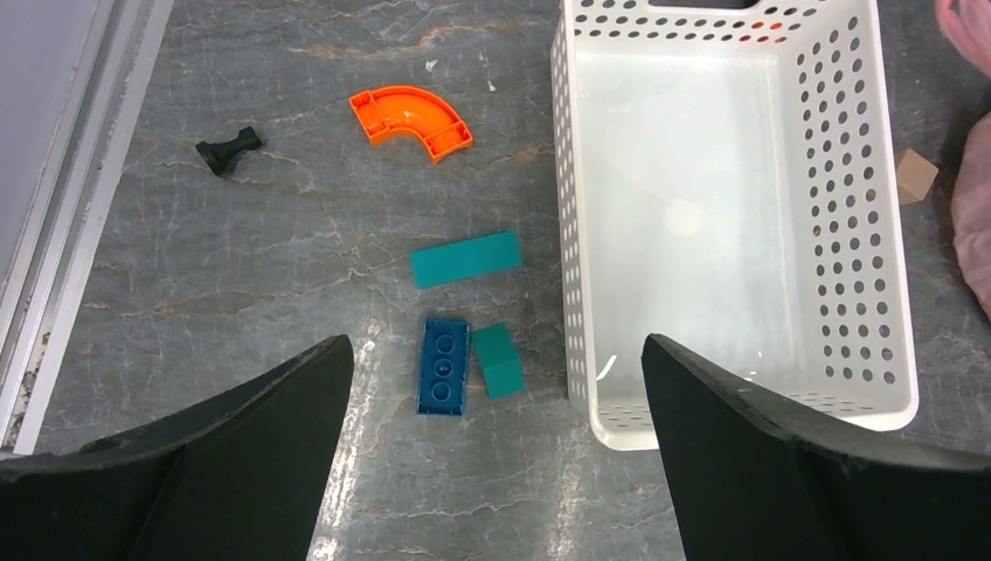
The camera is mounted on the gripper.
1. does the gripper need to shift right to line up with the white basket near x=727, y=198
yes
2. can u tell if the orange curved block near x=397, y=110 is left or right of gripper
left
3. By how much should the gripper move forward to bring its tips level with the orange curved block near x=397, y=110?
roughly 23.9 cm
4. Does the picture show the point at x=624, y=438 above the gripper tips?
no
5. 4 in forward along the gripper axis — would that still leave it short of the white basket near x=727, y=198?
yes
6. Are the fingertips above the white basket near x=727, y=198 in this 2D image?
no
